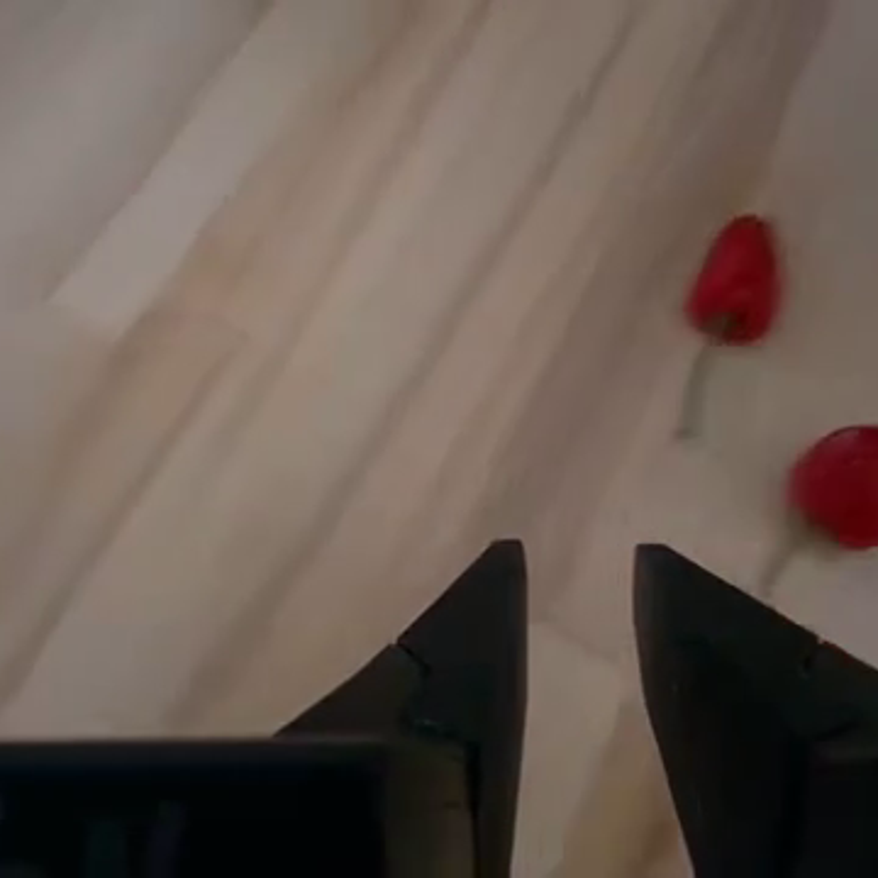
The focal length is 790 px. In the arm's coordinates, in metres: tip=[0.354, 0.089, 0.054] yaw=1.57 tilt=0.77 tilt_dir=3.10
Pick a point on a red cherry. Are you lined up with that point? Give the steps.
Red cherry: at (857, 484)
Spot straight below the gripper: (547, 658)
Offset right in the picture ≈ 0.064 m
Offset up in the picture ≈ 0.032 m
Picture right, in the arm's axes = (cos(yaw), sin(yaw)) = (cos(1.57), sin(1.57)) = (0.001, 1.000)
Picture up, in the arm's axes = (-sin(yaw), cos(yaw)) = (-1.000, 0.001)
Move = offset right · picture right + offset up · picture up = 0.064 · (0.001, 1.000) + 0.032 · (-1.000, 0.001) = (-0.032, 0.064) m
Target = tip + move = (0.354, 0.089) + (-0.032, 0.064) = (0.322, 0.153) m
Distance to move = √((-0.032)² + 0.064²) = 0.072 m
Lined up (within 0.02 m)? 0.072 ≥ 0.02, so no
